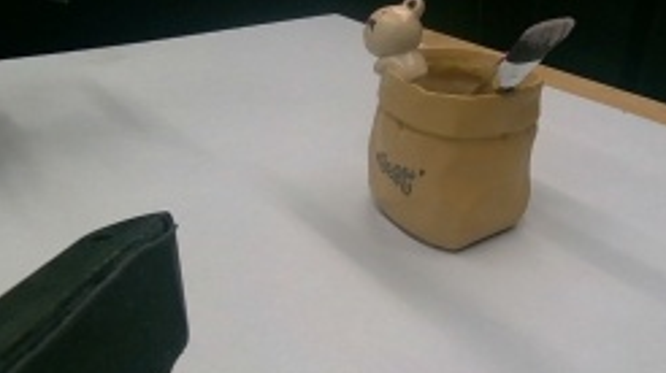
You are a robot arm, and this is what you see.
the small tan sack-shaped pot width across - 3 inches.
